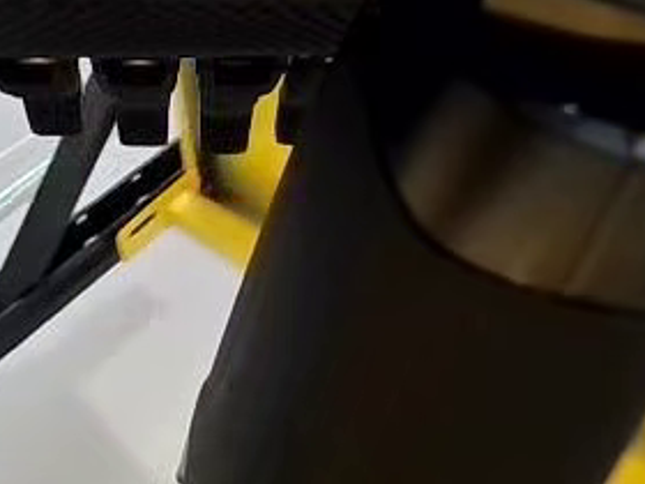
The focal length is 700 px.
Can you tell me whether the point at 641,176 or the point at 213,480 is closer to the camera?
Pretty sure it's the point at 641,176.
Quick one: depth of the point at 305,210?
About 6.2 cm.
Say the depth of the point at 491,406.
Close to 5.9 cm.
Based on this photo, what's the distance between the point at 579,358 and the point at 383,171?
Around 2.0 cm, point to point.
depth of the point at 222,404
Depth: 7.3 cm.
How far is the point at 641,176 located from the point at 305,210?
Best guess: 2.5 cm.
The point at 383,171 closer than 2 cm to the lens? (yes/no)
No
